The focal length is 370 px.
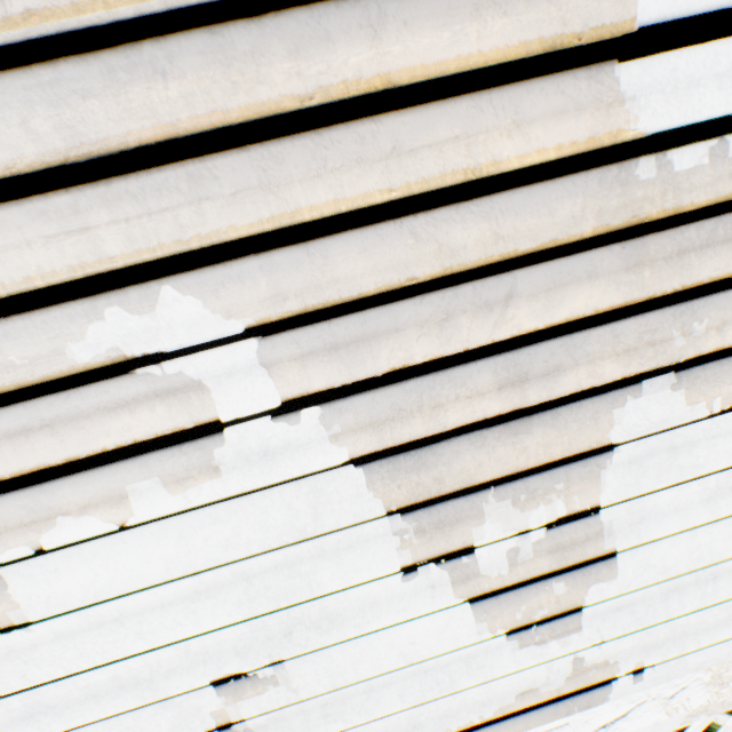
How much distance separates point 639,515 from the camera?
4.49ft

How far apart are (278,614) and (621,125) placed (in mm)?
1815

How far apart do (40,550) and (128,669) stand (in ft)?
1.75

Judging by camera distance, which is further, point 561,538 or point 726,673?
point 726,673

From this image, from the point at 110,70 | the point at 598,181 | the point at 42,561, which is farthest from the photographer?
the point at 42,561

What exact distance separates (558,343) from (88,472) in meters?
1.43

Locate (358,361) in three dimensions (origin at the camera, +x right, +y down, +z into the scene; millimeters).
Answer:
(-21, -12, 1052)

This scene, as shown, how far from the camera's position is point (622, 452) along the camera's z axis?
127 centimetres

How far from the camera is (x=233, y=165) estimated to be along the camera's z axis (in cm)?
87

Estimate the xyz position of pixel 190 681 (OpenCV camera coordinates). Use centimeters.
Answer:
(-62, 111, 129)

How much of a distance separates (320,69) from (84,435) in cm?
111

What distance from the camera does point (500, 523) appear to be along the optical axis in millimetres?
1287

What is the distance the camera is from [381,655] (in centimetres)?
139

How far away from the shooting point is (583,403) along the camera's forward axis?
47.1 inches

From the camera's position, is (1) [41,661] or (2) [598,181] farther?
(1) [41,661]

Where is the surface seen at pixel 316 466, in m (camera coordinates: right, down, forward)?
(-0.15, 0.31, 1.13)

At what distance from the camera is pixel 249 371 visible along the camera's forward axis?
1017mm

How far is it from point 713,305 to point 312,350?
1.27 meters

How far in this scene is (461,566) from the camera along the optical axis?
1318 millimetres

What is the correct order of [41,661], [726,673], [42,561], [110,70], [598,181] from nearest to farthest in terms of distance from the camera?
[110,70]
[598,181]
[42,561]
[41,661]
[726,673]

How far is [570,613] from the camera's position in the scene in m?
1.46

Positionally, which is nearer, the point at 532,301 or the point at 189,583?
the point at 532,301

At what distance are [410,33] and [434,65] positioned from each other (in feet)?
0.28
